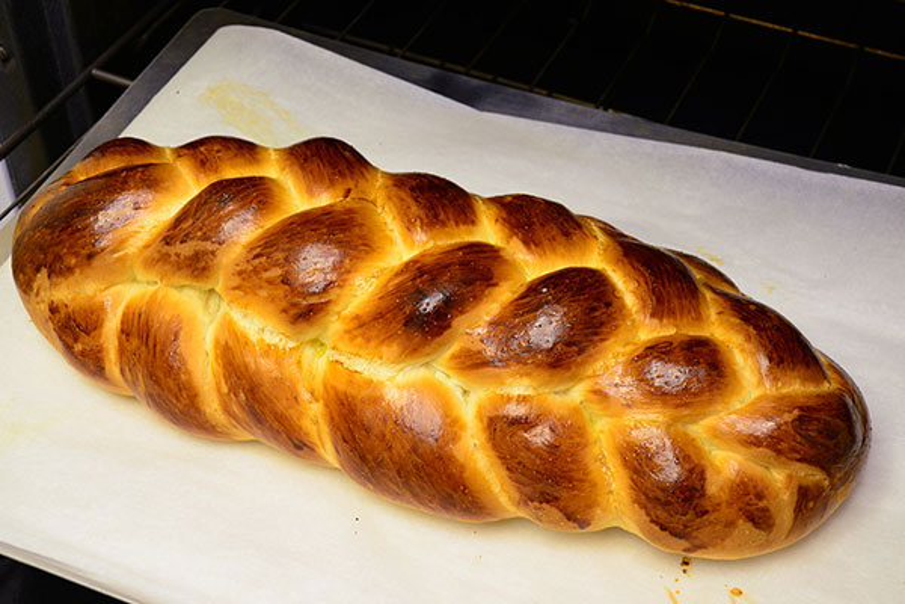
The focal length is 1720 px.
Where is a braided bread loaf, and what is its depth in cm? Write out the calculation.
Pixel: (441, 343)
Edges: (18, 228), (857, 458)
Size in the image = √((857 − 18)² + (458 − 228)²) = 870 px
Actual size ≈ 36.0 cm
Distance = focal length × actual size / size in the image = 1720 × 36.0 / 870 = 71.2 cm
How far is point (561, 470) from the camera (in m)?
0.69
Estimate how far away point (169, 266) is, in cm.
73.5
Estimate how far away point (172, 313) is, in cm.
74.0
